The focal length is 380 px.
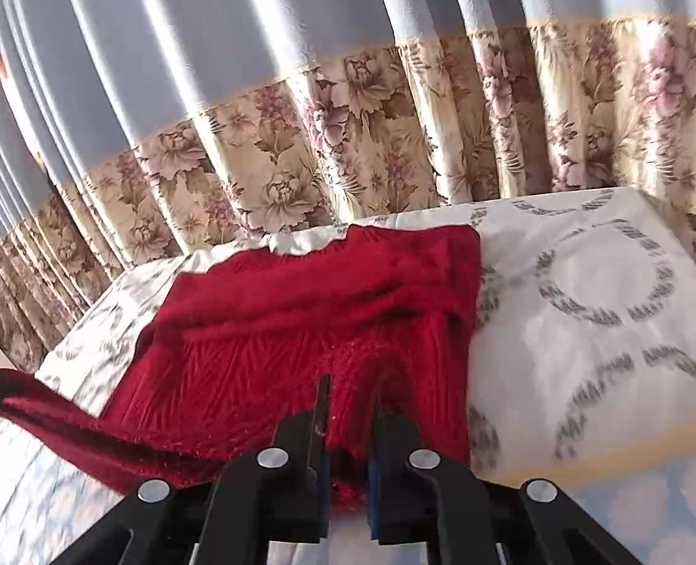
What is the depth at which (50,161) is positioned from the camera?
0.81 meters

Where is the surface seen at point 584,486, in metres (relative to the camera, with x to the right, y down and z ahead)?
(0.155, 0.131, 0.186)

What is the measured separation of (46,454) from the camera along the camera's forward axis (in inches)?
13.91

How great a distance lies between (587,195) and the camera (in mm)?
447

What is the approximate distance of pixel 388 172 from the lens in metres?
0.74

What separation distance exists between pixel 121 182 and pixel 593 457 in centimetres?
109.4

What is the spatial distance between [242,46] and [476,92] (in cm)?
44.5

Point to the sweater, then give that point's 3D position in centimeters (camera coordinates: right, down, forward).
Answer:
[317,323], at (-3.0, 4.0, 37.4)

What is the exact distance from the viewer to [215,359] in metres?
0.40

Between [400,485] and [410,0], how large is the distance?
2.020 feet

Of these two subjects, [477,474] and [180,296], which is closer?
[477,474]

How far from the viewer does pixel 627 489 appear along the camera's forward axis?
169mm

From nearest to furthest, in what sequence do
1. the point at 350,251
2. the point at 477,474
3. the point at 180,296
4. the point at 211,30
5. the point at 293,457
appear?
the point at 293,457
the point at 477,474
the point at 350,251
the point at 180,296
the point at 211,30

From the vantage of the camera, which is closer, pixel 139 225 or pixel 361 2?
pixel 361 2

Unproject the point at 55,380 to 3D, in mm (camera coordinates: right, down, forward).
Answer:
(-503, 166, 497)

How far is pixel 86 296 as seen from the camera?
1183 mm

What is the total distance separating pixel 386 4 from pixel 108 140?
2.421 ft

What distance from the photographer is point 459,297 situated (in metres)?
0.34
